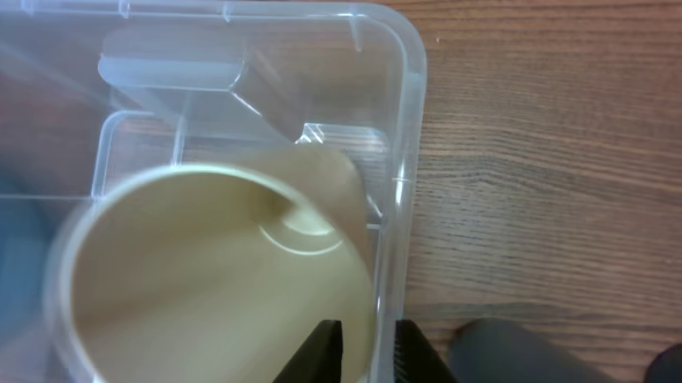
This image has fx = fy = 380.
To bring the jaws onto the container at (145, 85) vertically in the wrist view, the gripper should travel 45 mm up.
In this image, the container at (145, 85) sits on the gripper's left.
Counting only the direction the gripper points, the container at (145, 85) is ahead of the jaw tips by 154 mm.
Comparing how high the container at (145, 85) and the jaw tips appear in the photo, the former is higher.
